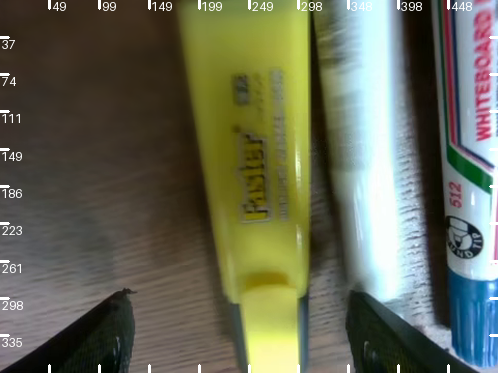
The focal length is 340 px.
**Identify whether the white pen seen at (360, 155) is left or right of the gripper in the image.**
right

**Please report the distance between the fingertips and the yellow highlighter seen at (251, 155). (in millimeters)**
approx. 46 millimetres

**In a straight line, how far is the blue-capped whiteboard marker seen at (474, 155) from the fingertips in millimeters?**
approx. 70 millimetres

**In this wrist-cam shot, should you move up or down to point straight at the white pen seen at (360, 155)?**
up

